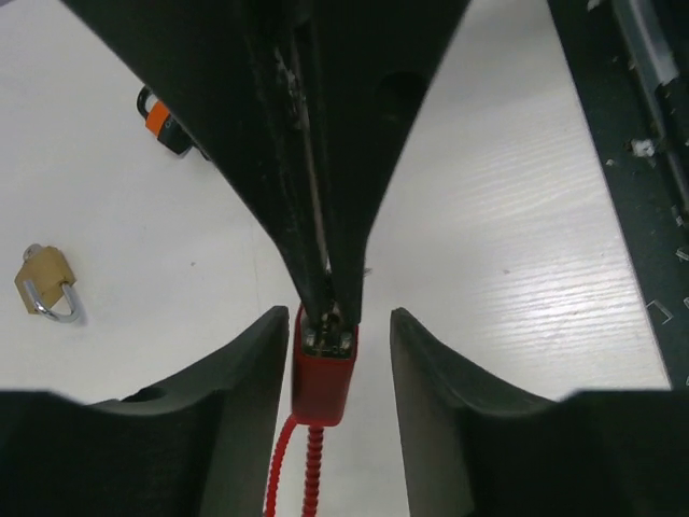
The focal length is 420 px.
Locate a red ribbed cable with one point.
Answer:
(312, 474)

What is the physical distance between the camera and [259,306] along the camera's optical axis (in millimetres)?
306

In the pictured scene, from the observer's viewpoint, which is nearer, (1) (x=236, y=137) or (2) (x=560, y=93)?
(1) (x=236, y=137)

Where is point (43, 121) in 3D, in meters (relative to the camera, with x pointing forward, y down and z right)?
(0.425, -0.147, -0.312)

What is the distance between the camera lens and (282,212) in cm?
8.3

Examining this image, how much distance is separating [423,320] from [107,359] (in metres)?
0.26

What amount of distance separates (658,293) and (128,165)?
0.42 m

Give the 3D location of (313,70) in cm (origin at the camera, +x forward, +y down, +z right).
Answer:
(5.8, -2.7, -0.5)

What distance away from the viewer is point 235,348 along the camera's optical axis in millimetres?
104

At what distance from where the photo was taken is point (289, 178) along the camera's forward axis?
76 millimetres

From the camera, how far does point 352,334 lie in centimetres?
11.9

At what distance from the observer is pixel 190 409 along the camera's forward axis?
63 millimetres

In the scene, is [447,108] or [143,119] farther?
[143,119]

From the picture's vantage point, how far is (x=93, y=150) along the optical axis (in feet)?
1.29

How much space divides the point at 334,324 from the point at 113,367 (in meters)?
0.30

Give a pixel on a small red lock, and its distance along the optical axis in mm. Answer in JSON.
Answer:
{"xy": [322, 366], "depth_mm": 113}

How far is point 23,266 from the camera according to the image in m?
0.37

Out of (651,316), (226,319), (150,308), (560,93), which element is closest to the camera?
(651,316)

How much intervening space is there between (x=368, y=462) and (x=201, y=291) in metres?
0.17
